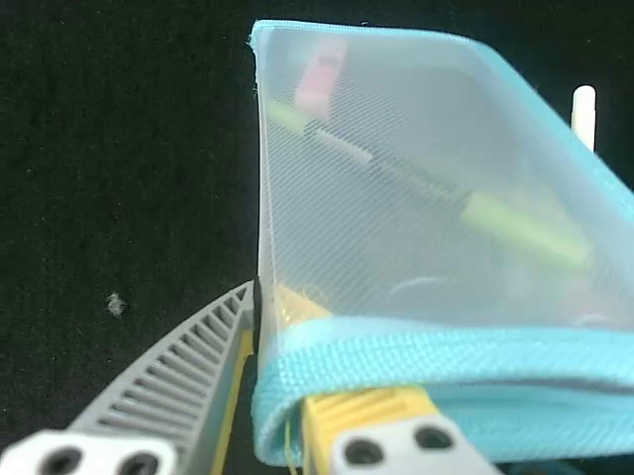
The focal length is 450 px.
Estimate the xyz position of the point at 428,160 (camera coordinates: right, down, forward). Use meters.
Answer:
(0.055, -0.032, 0.202)

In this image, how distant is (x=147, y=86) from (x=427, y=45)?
160 millimetres

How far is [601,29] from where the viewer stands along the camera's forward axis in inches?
10.63

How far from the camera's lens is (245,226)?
251 millimetres

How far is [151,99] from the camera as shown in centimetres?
24.9

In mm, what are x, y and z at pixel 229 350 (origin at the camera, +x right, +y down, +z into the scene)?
(-17, 27, 101)

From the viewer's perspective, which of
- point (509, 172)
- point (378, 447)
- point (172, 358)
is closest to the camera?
point (378, 447)

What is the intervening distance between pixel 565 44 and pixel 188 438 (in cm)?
29.7

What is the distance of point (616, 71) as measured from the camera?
27.0cm

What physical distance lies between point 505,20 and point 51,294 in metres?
0.300

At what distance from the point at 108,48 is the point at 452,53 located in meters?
0.191

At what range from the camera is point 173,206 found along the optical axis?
0.813 feet

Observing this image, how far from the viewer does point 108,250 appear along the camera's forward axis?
0.245 m

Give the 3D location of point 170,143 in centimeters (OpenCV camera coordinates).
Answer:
(-7.5, -4.9, 24.9)

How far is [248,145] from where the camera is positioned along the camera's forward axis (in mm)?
254

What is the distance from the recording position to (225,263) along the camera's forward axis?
9.77 inches

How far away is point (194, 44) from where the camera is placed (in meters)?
0.253

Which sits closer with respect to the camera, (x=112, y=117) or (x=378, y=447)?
(x=378, y=447)

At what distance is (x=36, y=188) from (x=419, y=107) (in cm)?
20.6

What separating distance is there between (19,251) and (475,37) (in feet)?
0.929

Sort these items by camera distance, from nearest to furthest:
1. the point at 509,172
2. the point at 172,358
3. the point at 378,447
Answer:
the point at 378,447 < the point at 172,358 < the point at 509,172

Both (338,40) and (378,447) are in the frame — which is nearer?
(378,447)

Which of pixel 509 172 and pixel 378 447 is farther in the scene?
pixel 509 172
